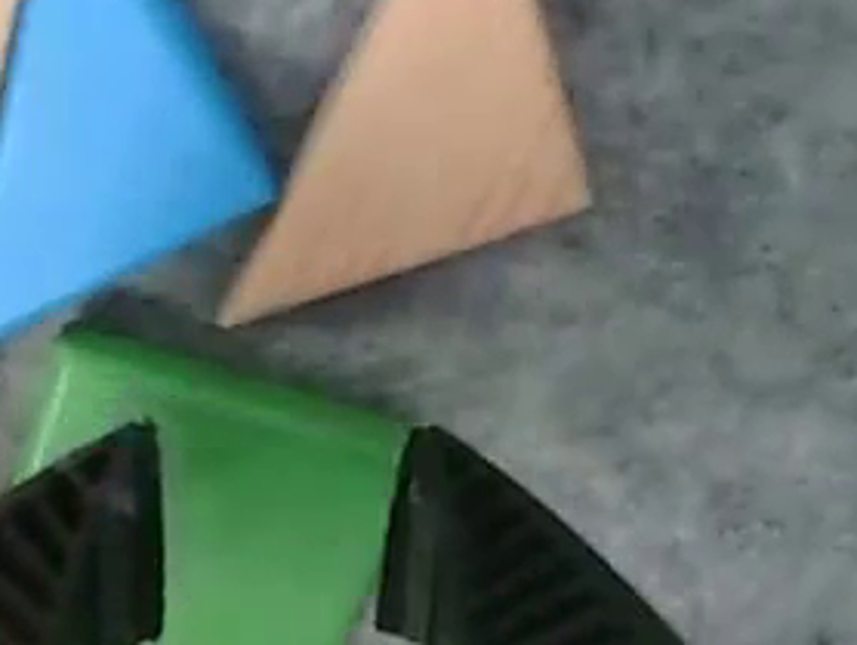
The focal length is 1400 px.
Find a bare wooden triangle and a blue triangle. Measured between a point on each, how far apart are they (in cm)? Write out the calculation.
Bare wooden triangle: at (430, 112), depth ≈ 11.8 cm
Blue triangle: at (103, 112), depth ≈ 11.8 cm
Offset in the image plane ≈ 2.8 cm
Depth offset = 11.8 - 11.8 = 0.0 cm
Distance = sqrt(offset in the image plane^2 + depth offset^2) = sqrt(2.8^2 + 0.0^2) = 2.8 cm
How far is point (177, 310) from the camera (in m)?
0.132
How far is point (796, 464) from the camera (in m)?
0.135
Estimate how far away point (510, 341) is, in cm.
13.2
